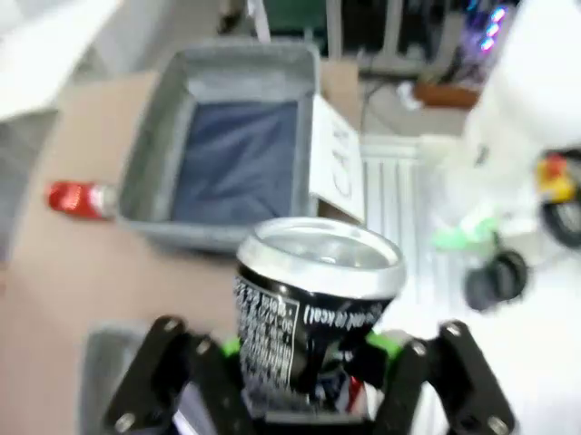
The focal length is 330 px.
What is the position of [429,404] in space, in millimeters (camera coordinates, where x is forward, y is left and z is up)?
(423, -215, -282)

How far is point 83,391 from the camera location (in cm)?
25.5

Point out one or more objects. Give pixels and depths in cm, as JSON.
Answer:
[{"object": "printed drink can", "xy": [313, 309], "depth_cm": 9.1}]

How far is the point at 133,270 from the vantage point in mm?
402

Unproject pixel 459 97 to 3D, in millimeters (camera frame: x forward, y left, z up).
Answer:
(1409, -842, 622)

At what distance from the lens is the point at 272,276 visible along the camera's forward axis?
0.309 feet

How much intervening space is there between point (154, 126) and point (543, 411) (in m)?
0.770

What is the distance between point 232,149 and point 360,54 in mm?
1345

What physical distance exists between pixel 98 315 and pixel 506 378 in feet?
2.065

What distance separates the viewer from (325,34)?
1445mm

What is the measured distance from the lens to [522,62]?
236 millimetres

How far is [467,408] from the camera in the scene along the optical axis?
73 mm

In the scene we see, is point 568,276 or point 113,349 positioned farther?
point 568,276

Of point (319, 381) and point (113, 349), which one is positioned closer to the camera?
point (319, 381)

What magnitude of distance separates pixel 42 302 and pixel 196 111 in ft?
1.274

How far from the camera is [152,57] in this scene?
183.4 cm

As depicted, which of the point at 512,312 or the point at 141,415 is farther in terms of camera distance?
the point at 512,312

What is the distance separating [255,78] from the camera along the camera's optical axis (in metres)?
0.462
